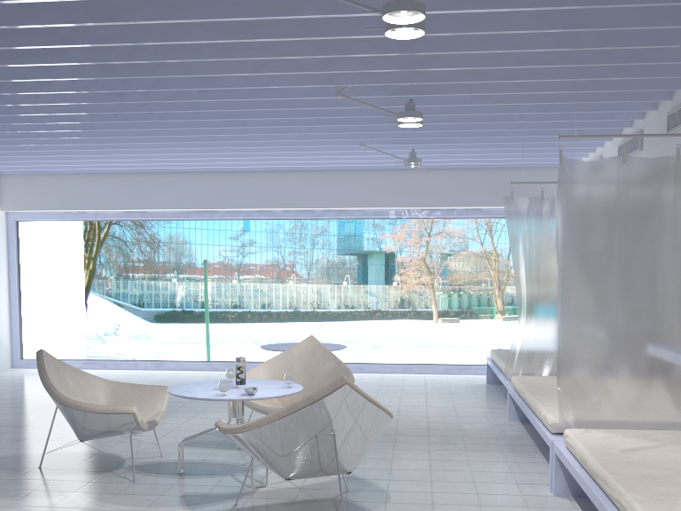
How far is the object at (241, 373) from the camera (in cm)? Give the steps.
Opposite edges: (240, 356), (240, 386)
Physical span: about 18.3 cm
Span in pixels = 386 - 356 = 30 px
Focal length: about 790 px
Distance = focal length * physical span / span in pixels = 790 * 18.3 / 30 = 481.9 cm
